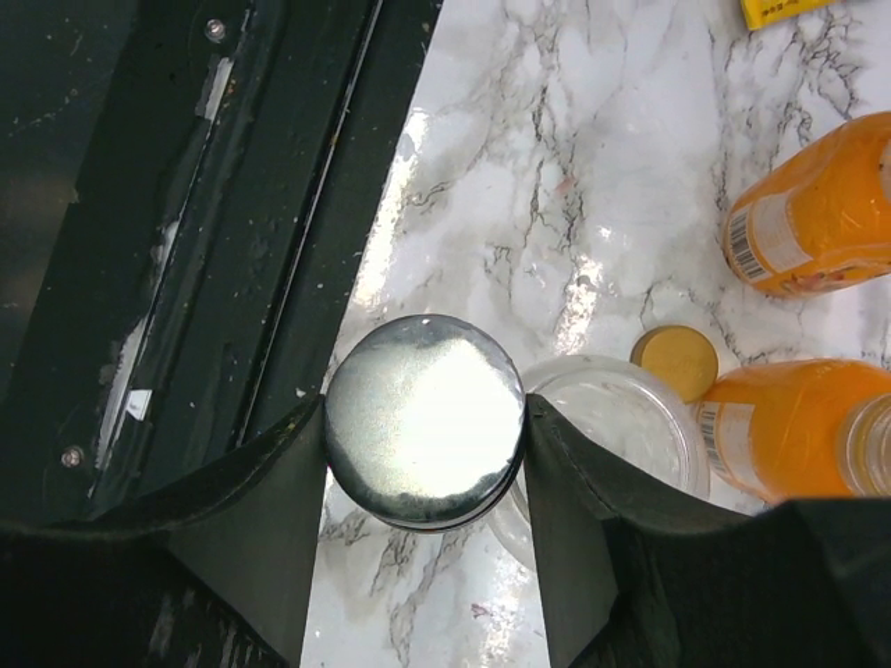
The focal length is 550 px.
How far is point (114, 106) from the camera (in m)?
0.296
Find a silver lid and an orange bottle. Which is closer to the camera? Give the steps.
Silver lid: at (425, 402), depth ~ 13.2 cm
Orange bottle: at (809, 230), depth ~ 21.2 cm
Depths: 13.2 < 21.2
Closer: silver lid
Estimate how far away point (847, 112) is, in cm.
28.2
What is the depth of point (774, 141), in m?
0.283
